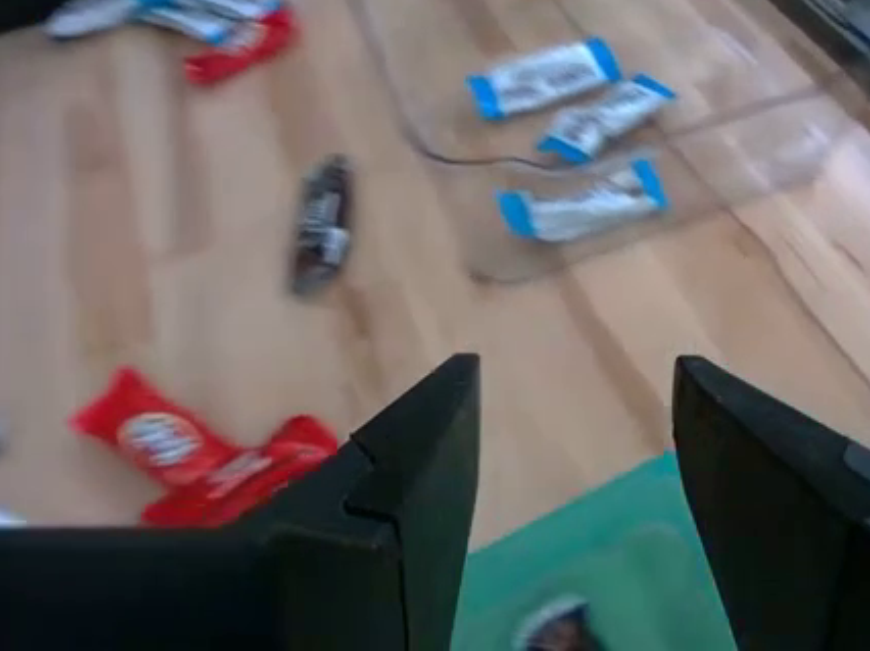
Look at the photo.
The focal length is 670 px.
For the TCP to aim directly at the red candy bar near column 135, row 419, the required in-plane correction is 7.6 inches left and 4.4 inches down.
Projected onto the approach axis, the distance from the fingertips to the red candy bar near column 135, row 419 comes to 6.6 inches.
